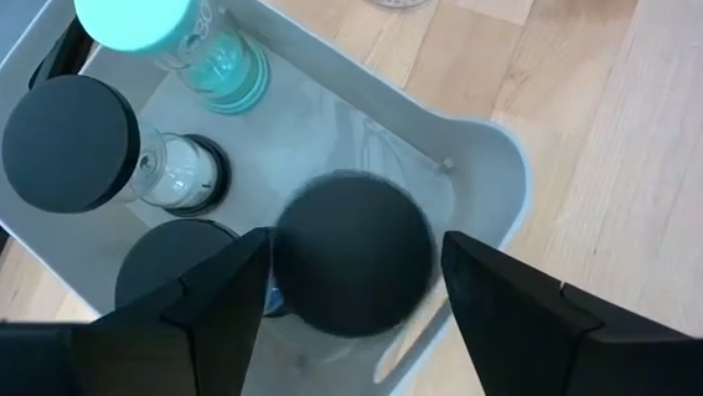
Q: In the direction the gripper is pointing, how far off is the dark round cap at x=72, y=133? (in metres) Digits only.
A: 0.030
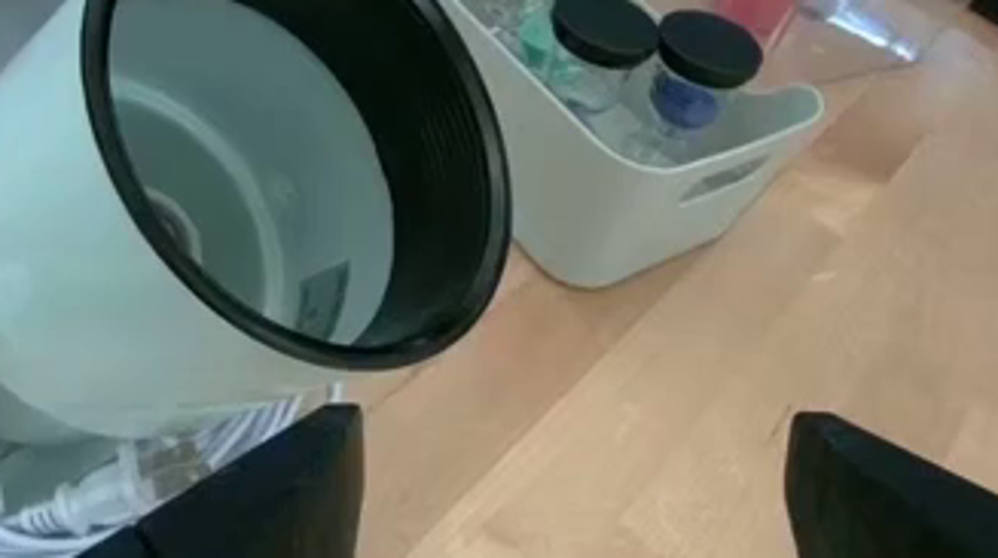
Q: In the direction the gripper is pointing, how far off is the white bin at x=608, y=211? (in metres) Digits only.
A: 0.287
